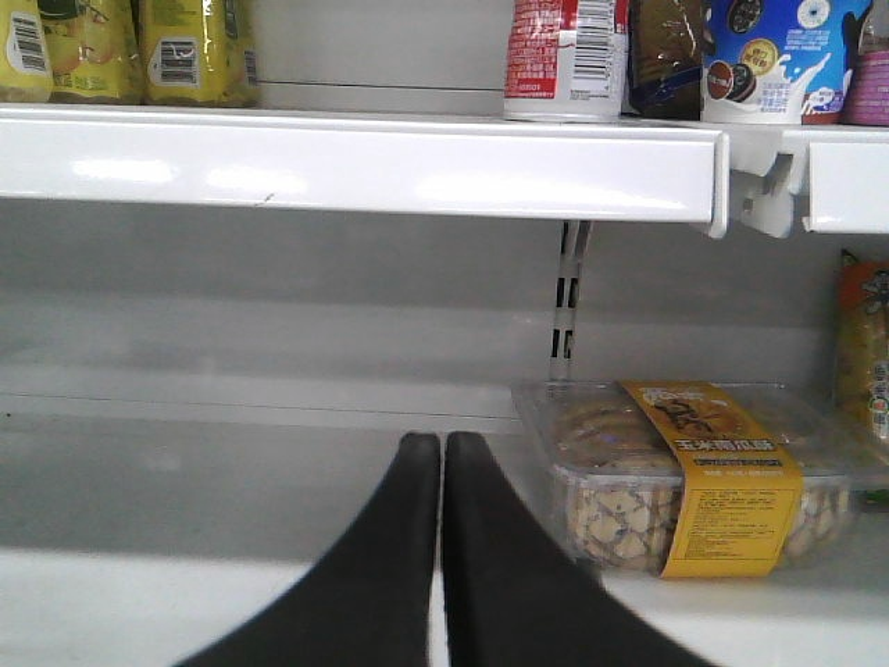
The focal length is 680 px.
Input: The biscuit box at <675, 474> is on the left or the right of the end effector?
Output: right
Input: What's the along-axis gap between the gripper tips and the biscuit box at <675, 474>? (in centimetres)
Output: 24.5 centimetres
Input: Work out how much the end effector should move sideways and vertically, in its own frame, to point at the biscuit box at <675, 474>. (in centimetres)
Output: right: 14.0 centimetres and down: 16.8 centimetres
